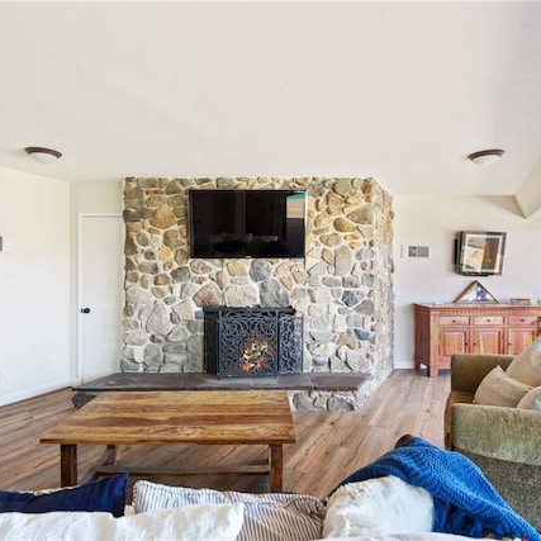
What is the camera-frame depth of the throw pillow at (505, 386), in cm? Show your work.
Edge pixels: (481, 380), (518, 405)
True size across the view ≈ 23.9 cm
Size in the image = √((518 - 481)² + (405 - 380)²) = 45 px
Focal length ≈ 360 px
Depth = focal length · true size / size in the image = 360 · 23.9 / 45 = 191.2 cm
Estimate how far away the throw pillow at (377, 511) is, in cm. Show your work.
Edge pixels: (324, 509), (433, 502)
True size across the view ≈ 23.8 cm
Size in the image = √((433 - 324)² + (509 - 502)²) = 109 px
Depth = focal length · true size / size in the image = 360 · 23.8 / 109 = 78.6 cm
